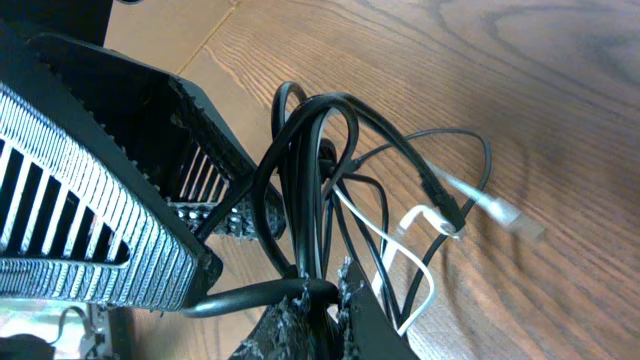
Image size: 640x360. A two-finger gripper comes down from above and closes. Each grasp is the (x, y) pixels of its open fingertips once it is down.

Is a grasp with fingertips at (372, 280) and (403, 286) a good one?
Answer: No

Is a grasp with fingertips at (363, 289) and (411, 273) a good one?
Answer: Yes

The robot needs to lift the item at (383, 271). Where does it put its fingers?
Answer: [[373, 289], [402, 276]]

